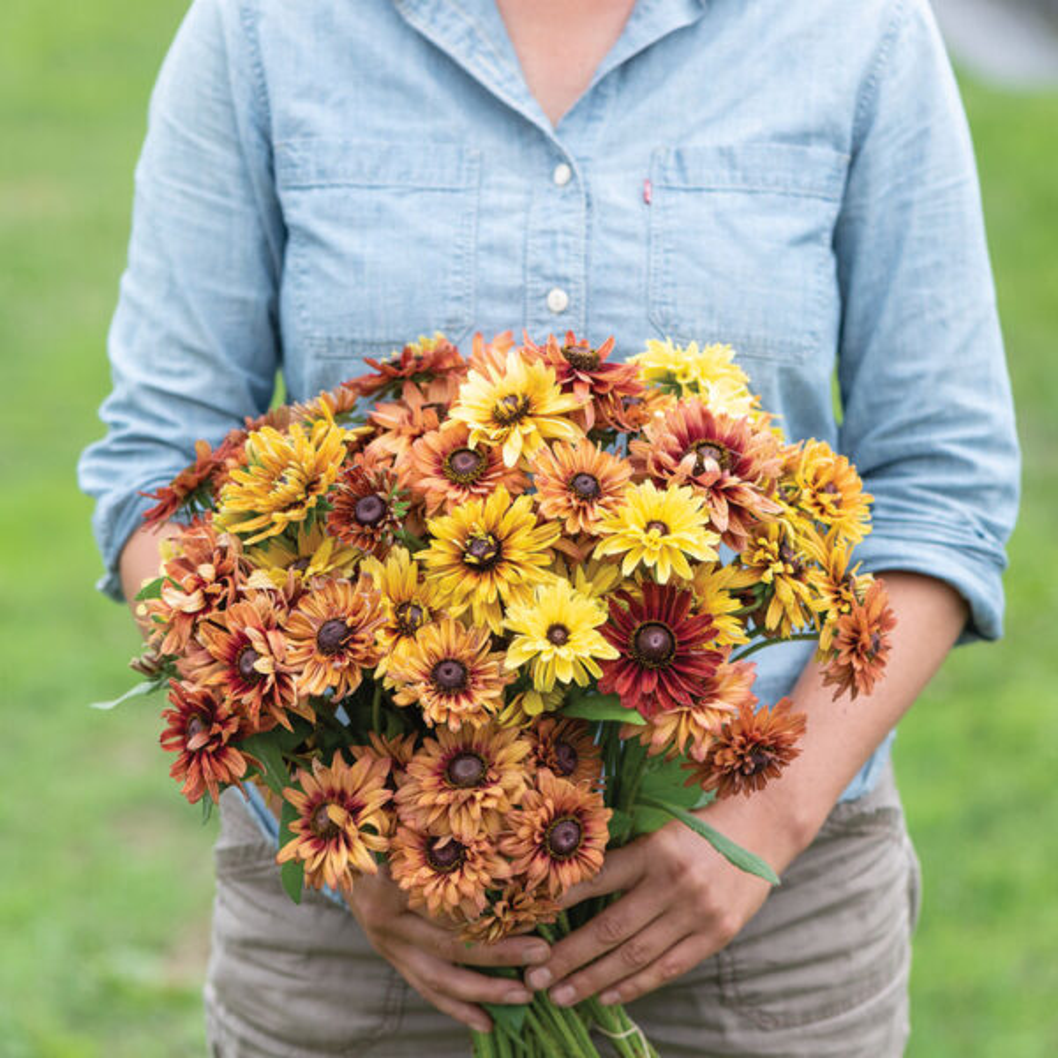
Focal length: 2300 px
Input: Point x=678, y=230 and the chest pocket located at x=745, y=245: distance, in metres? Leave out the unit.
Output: 0.04
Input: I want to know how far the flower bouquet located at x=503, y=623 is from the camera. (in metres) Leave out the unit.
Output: 1.17
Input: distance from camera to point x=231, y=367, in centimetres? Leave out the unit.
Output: 149
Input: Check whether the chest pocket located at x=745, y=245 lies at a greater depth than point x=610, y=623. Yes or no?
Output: Yes
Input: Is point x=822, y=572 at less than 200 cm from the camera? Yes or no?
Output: Yes
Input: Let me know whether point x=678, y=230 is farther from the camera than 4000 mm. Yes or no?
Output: No
